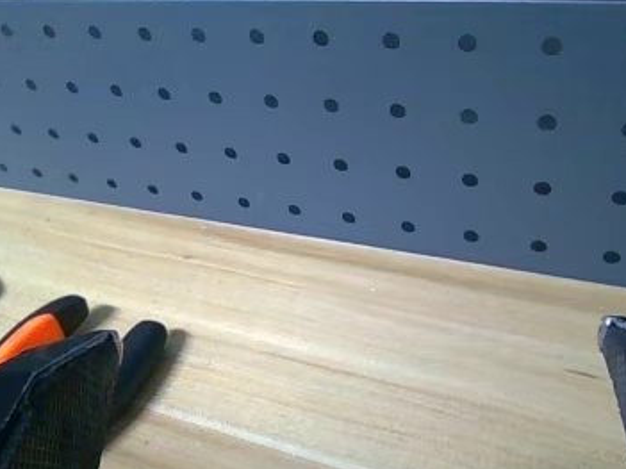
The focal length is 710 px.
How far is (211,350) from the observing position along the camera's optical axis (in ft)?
0.854

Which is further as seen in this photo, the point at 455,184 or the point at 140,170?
the point at 140,170

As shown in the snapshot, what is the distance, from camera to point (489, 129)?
23.5 cm

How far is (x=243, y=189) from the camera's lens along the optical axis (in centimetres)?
30.2

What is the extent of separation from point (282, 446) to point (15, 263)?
0.569ft

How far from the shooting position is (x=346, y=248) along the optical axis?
29.4cm

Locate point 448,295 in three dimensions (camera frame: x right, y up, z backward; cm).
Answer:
(5.1, -2.3, -26.4)

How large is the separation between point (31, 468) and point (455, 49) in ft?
0.618

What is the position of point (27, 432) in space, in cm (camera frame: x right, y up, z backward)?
(-2.9, -2.0, -6.9)

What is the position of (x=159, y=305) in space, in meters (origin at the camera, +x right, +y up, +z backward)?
(-0.063, -0.029, -0.284)

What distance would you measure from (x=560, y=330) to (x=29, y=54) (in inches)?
9.54

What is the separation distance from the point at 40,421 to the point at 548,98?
189mm

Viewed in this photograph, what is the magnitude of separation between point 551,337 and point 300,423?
9.2cm

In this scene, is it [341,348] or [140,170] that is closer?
[341,348]

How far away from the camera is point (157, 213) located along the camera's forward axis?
0.336 m

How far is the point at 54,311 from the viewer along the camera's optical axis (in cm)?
26.8

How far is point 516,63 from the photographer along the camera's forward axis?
8.58 inches

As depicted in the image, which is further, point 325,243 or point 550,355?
point 325,243

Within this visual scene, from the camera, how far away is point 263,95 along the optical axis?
26.5 centimetres

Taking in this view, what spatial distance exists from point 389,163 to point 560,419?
10.7 centimetres

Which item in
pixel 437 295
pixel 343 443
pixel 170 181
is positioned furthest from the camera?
pixel 170 181

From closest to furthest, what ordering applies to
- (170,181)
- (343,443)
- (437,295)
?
(343,443)
(437,295)
(170,181)

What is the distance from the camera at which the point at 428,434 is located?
0.718 feet
